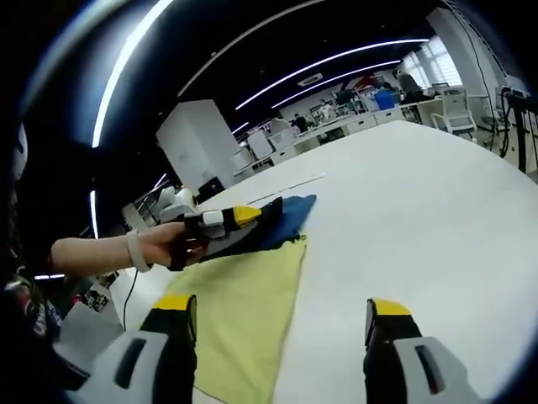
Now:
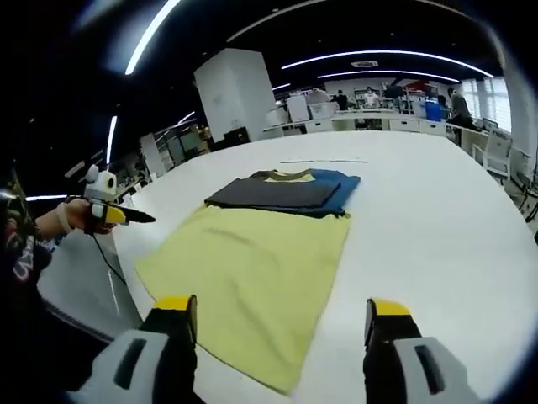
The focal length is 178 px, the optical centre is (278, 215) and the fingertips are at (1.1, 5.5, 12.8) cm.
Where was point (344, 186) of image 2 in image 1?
[299, 209]
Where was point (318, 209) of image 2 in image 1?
[276, 240]
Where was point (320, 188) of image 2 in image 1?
[277, 218]
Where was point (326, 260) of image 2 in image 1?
[285, 287]
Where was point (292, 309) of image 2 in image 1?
[257, 339]
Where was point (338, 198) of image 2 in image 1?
[294, 222]
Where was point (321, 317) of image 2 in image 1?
[286, 342]
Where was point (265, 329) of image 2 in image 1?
[236, 360]
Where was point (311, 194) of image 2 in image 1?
[269, 228]
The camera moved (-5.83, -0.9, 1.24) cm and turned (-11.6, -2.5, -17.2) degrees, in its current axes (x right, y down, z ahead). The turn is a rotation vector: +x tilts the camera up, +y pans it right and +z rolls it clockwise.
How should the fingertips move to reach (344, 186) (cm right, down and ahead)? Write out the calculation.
In image 1: (299, 209)
Lens distortion: too large to triangulate
Depth by eye ≈ 32.3 cm
Right of the camera ≈ 12.7 cm
Down from the camera ≈ -5.6 cm
From the fingertips = (right, down, depth) - fingertips = (12.7, -5.6, 32.3) - (1.1, 5.5, 12.8) = (11.6, -11.1, 19.5) cm
Would closing now pinch that exact spot? no
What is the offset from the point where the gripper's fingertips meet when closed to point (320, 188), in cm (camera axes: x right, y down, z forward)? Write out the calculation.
In image 1: (277, 218)
Lens distortion: small
Corrected for the turn = (277, 218) rotated by (11.6, 2.5, 17.2) degrees = (289, 183)
Disparity in x = 289 - 320 = -31 px
Pixels from centre = 289 - 278 = 11 px
Depth = (focal length · move right - pixels from centre · move ahead) / disparity = (178 · (-5.83) - 11 · 1.24) / (-31) = (-1037.74 - 13.64) / (-31) = -1051.38 / (-31) = 33.9 cm
Right of the camera ≈ 8.3 cm
Down from the camera ≈ -5.4 cm
From the fingertips = (right, down, depth) - fingertips = (8.3, -5.4, 33.9) - (1.1, 5.5, 12.8) = (7.2, -10.9, 21.1) cm
Would closing now pinch that exact spot? no
